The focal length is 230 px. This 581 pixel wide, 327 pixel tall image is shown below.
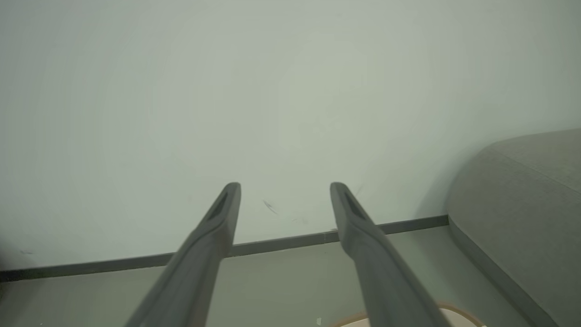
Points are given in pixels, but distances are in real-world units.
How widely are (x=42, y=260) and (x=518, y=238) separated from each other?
1.171 meters

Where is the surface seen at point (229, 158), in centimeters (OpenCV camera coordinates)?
(-13.9, -1.1, 52.1)

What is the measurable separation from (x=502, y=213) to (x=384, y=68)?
0.389m

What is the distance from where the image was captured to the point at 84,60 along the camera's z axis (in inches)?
14.89

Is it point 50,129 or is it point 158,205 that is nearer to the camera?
point 50,129

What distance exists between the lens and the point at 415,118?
1.727ft

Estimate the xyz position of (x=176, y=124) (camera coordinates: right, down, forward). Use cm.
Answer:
(-23.6, -8.1, 46.2)

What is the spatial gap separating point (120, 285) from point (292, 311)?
438 mm

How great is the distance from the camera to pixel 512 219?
1.441 feet

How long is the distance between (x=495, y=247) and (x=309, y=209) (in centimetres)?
42.7

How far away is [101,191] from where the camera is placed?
520 millimetres

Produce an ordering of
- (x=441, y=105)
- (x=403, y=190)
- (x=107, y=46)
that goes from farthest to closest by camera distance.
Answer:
(x=403, y=190) → (x=441, y=105) → (x=107, y=46)

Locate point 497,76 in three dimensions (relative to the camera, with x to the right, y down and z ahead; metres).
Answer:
(0.473, -0.198, 0.493)

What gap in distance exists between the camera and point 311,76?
44.8 cm

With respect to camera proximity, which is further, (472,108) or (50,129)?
(472,108)

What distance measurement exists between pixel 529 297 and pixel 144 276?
862mm

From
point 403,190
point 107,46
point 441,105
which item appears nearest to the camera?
point 107,46

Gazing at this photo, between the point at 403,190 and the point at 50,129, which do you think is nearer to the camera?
the point at 50,129

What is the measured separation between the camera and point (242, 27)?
0.388m

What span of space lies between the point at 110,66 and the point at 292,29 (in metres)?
0.337

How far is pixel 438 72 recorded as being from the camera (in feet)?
1.552

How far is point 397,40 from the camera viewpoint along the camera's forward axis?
430 mm

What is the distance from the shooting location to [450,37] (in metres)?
0.438
